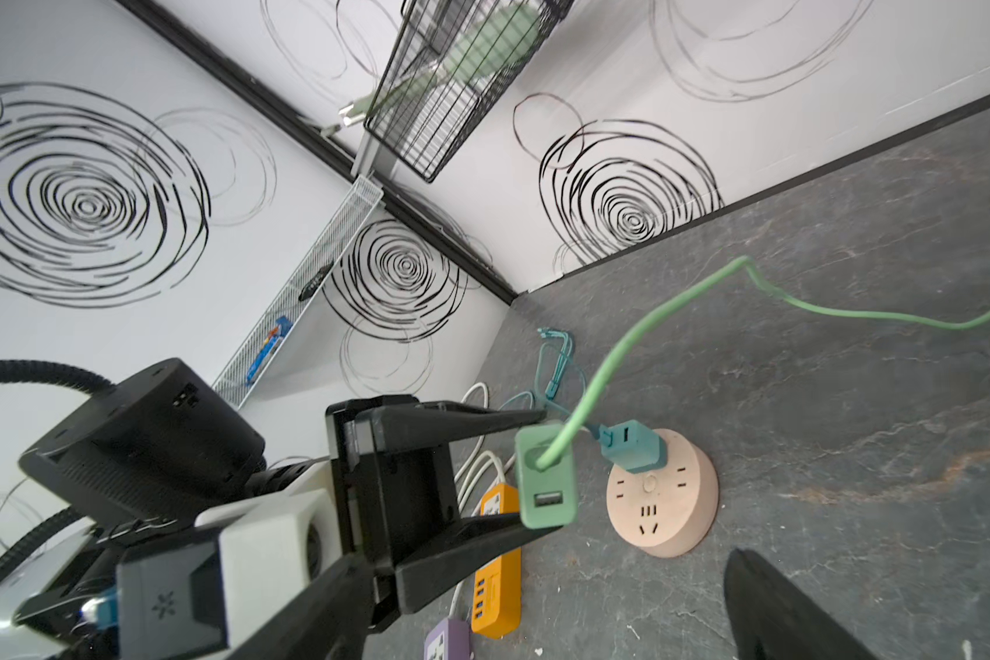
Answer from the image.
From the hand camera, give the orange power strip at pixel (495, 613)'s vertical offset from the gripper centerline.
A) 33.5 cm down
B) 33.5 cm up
A)
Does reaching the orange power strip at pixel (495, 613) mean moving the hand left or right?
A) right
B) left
B)
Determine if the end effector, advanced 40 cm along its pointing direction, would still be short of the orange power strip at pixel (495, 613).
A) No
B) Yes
A)
